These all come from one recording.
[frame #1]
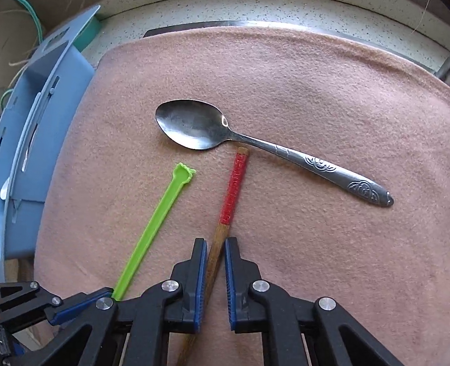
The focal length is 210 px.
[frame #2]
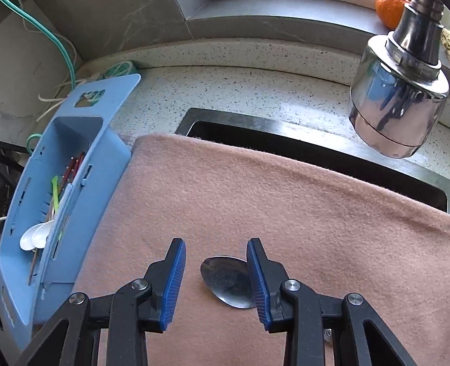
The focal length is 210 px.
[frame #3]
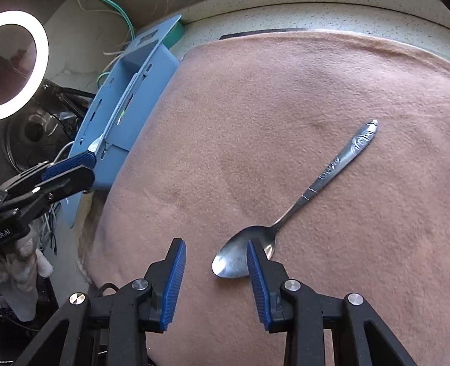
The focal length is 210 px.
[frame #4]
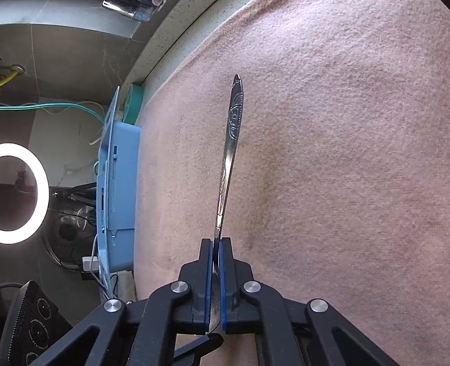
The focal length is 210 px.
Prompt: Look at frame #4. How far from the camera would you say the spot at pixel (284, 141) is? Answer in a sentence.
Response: The spot at pixel (284, 141) sits about 4.4 inches away.

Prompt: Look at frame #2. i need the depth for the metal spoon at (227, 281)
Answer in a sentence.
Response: It's roughly 5.5 inches from the lens.

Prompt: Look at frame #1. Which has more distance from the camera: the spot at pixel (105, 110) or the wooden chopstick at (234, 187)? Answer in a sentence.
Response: The spot at pixel (105, 110) is further.

